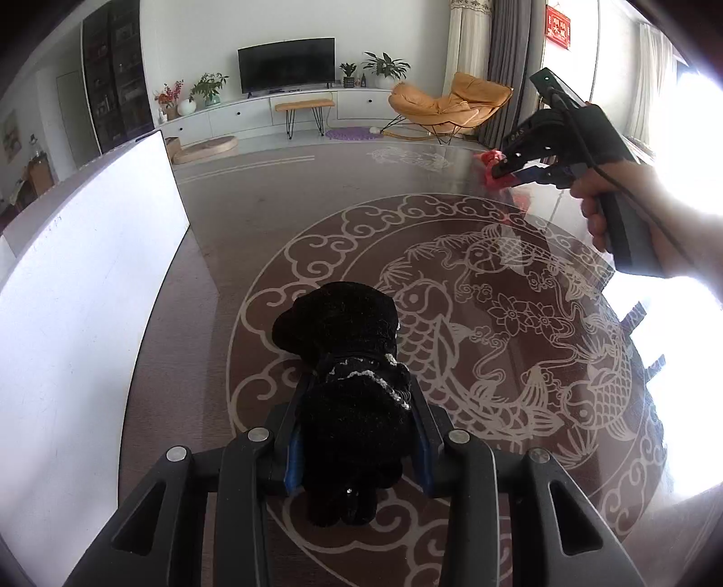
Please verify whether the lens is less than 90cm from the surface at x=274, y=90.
No.

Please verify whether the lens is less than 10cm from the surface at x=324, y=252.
No.

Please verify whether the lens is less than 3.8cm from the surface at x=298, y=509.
No.

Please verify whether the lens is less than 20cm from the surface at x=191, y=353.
Yes.

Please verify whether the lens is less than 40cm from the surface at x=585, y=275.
Yes.

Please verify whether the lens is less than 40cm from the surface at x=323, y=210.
Yes.

